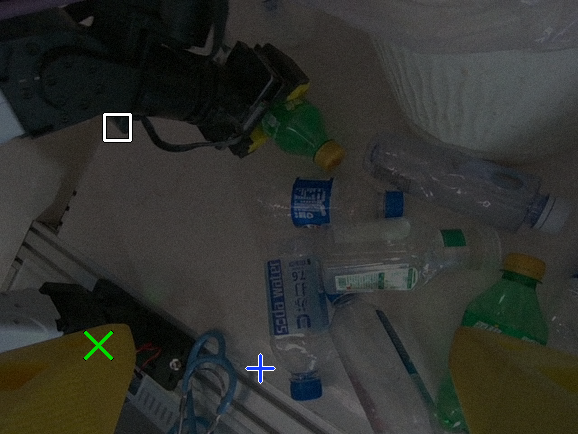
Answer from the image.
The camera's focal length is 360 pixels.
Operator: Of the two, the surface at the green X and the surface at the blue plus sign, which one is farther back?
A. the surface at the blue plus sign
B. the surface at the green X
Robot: A
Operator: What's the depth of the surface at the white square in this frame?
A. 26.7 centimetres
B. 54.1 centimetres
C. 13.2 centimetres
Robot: A
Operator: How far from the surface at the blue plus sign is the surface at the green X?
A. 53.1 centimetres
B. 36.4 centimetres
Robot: B
